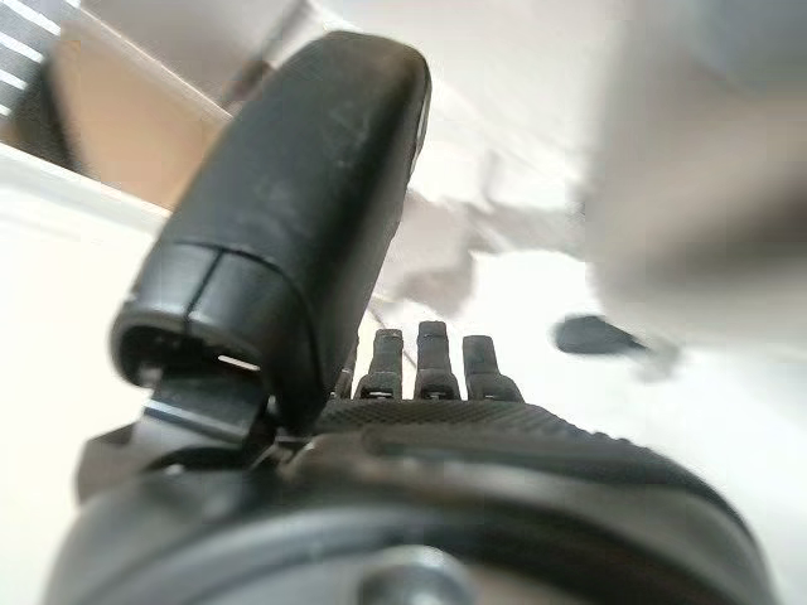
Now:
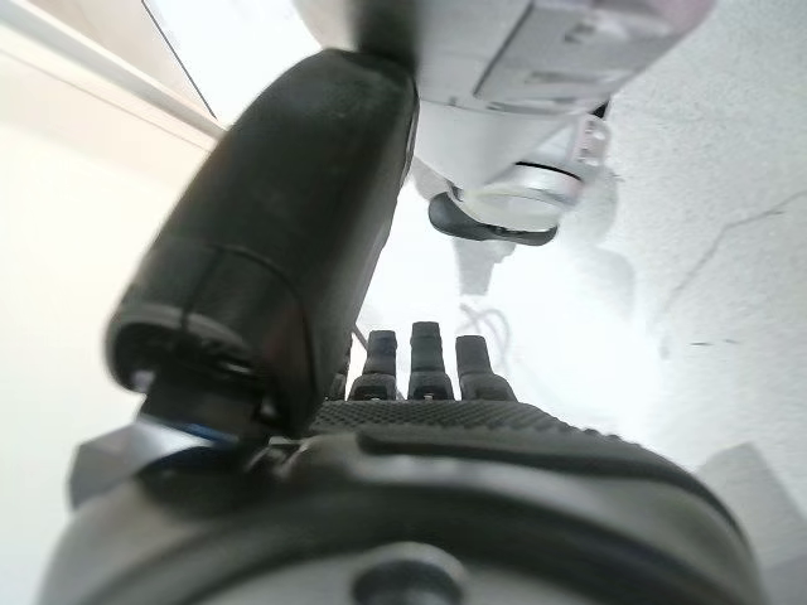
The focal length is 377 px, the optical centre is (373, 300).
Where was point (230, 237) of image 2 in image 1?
on the gripper
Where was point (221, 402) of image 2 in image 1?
on the gripper
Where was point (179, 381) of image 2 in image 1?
on the gripper
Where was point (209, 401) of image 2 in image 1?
on the gripper
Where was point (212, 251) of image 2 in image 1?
on the gripper
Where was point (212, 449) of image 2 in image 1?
on the gripper
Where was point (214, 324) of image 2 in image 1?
on the gripper
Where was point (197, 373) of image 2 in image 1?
on the gripper
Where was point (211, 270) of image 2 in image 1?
on the gripper
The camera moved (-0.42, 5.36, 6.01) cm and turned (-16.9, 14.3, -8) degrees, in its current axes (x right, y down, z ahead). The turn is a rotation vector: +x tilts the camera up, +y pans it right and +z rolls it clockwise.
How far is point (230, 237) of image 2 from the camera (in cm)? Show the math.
Match in image 1: it moves with the camera, so can't triangulate
Depth ≈ 5.1 cm
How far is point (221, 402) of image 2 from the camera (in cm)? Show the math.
Match in image 1: it moves with the camera, so can't triangulate
Depth ≈ 5.4 cm
